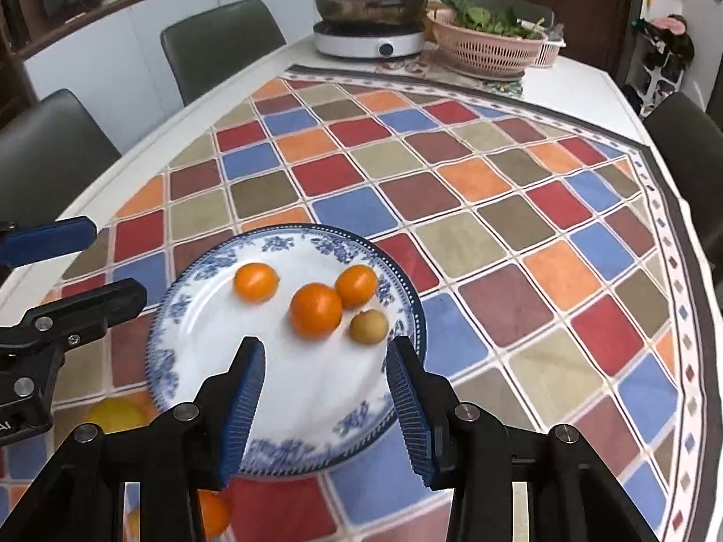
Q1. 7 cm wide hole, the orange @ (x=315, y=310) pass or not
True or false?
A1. True

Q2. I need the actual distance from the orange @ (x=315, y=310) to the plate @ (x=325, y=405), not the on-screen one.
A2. Straight line: 6.7 cm.

